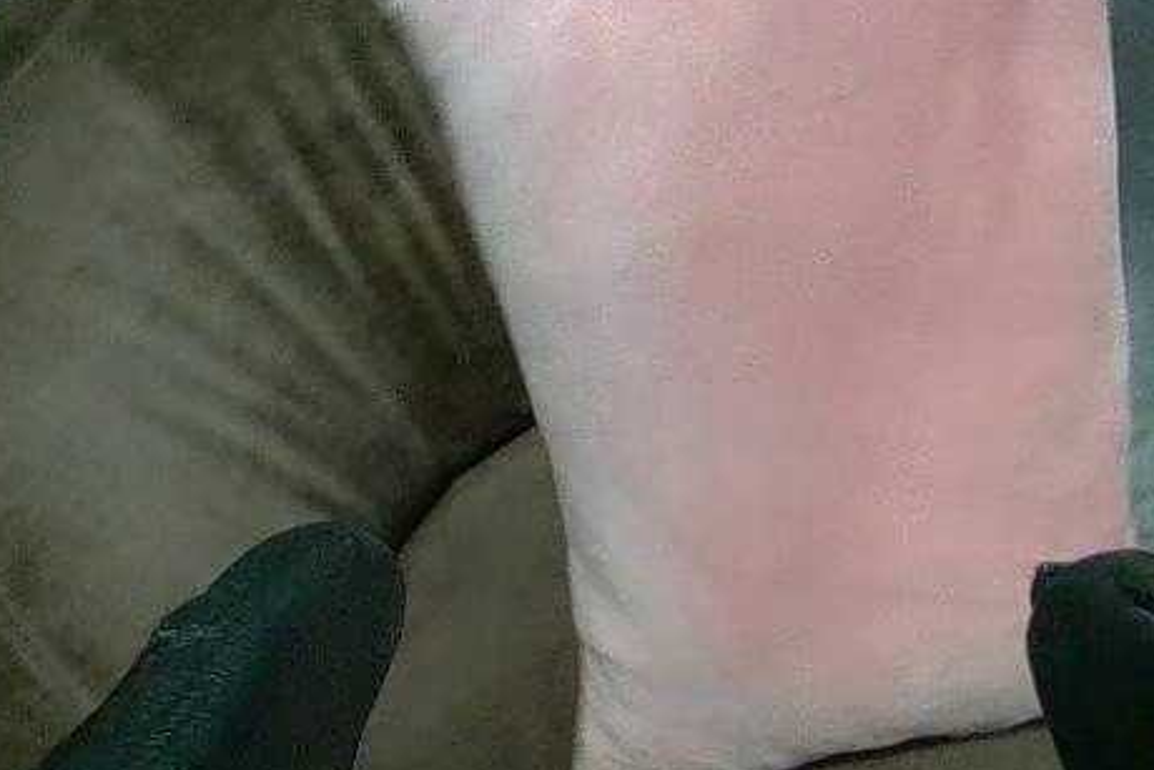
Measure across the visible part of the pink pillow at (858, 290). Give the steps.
Physical span ≈ 24.1 cm
Edges: (520, 358), (1118, 238)
Span in pixels = √((1118 − 520)² + (358 − 238)²) = 610 px
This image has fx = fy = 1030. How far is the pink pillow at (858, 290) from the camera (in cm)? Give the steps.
Distance from the camera = focal length × physical span ÷ span in pixels = 1030 × 24.1 ÷ 610 = 40.7 cm
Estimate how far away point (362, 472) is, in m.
0.635
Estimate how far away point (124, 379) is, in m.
0.505
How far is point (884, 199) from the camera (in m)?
0.382
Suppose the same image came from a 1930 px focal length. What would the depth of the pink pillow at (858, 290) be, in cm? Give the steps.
Distance from the camera = focal length × physical span ÷ span in pixels = 1930 × 24.1 ÷ 610 = 76.3 cm
